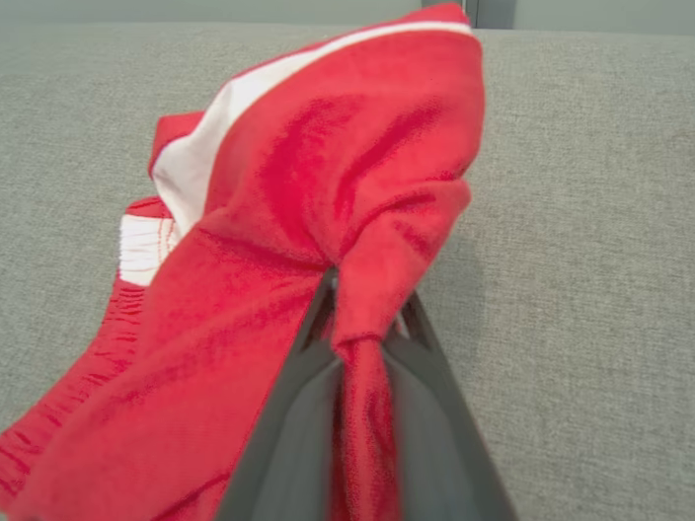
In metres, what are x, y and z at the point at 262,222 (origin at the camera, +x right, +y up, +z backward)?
(-0.019, 0.008, -0.107)

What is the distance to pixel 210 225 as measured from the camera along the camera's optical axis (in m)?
0.111

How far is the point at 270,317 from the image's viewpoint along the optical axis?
0.109 m

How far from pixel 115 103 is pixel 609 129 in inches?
11.12

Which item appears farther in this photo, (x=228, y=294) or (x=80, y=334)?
(x=80, y=334)

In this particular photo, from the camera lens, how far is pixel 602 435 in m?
0.162

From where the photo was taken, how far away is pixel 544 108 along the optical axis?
248mm

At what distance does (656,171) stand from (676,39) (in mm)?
122

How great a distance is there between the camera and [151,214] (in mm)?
170

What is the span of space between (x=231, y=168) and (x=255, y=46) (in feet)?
0.816

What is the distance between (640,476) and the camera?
0.155m

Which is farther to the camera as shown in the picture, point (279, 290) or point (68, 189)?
point (68, 189)

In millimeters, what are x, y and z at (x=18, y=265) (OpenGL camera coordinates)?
(-162, -3, -237)

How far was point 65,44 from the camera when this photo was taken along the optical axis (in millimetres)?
359

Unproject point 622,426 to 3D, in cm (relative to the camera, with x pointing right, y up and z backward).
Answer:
(9.1, -5.5, -16.2)

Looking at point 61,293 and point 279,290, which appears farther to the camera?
point 61,293

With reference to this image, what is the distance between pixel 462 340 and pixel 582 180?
97 mm

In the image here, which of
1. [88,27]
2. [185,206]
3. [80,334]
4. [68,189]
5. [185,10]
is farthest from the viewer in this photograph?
[185,10]

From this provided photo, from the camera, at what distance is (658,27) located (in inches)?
20.26

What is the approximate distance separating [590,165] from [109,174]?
0.800 feet

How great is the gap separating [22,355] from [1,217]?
3.55 inches

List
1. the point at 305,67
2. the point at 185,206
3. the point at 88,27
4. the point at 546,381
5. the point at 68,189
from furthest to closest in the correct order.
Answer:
the point at 88,27
the point at 68,189
the point at 546,381
the point at 185,206
the point at 305,67

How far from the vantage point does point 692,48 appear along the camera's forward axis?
26.8cm
